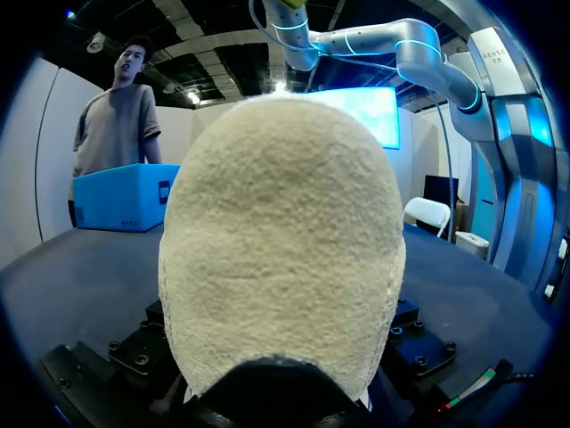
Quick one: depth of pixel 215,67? Around 301.7 cm.
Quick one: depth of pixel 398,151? Around 197.4 cm.
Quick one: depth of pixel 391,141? Around 143.8 cm.
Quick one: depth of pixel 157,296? Around 14.0 cm.
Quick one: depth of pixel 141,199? Around 29.9 cm.
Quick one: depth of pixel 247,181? Around 4.1 cm.
